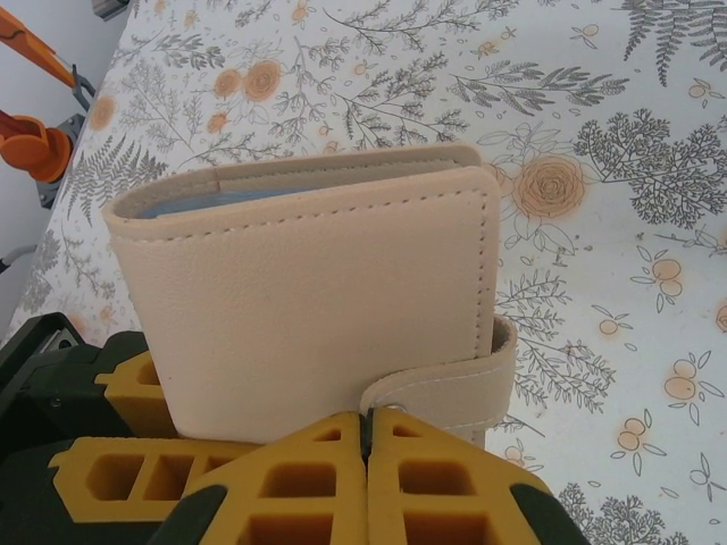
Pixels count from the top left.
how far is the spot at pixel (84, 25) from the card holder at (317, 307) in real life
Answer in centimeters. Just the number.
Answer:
64.5
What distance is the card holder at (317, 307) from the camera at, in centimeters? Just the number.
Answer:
8.2
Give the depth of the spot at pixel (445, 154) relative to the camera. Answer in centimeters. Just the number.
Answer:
9.0
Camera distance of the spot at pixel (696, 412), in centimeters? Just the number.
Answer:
22.0
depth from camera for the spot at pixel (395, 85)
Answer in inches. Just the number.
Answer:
13.0
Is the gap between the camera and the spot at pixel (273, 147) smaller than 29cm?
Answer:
no
